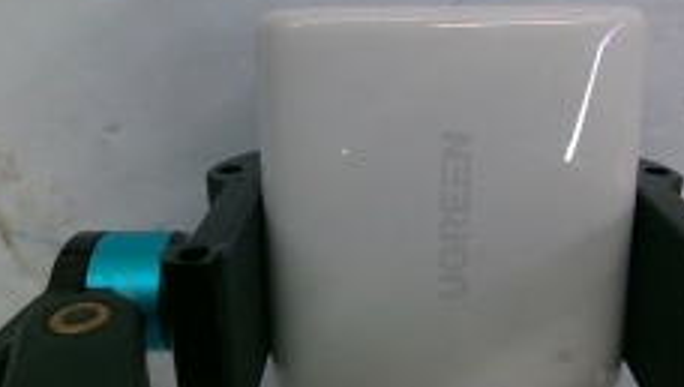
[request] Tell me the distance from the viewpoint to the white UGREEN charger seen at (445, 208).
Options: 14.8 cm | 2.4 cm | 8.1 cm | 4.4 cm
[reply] 8.1 cm
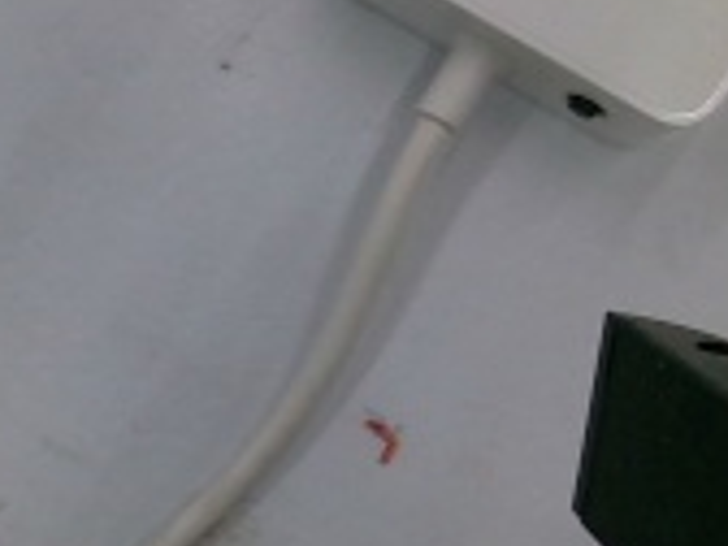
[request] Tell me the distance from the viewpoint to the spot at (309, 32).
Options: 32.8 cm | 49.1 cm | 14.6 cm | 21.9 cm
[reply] 21.9 cm
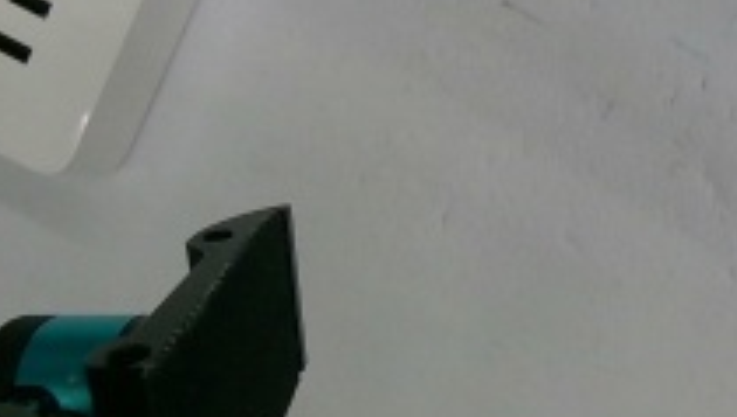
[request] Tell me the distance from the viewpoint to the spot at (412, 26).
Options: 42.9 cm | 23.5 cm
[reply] 23.5 cm
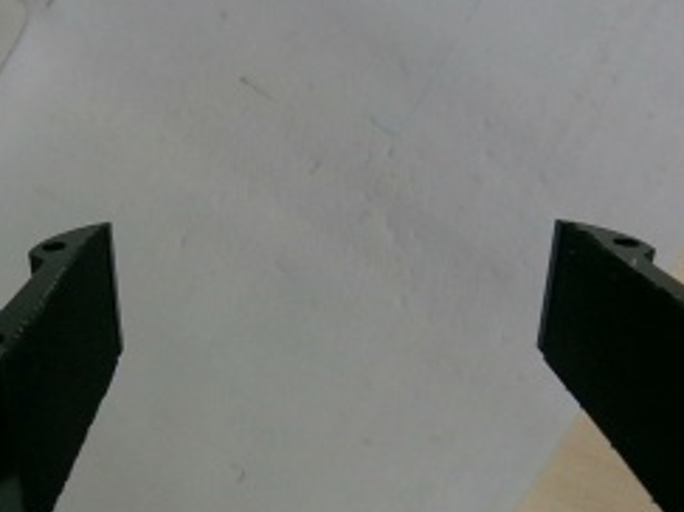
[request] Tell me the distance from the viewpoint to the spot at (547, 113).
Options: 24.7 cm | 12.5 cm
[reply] 24.7 cm
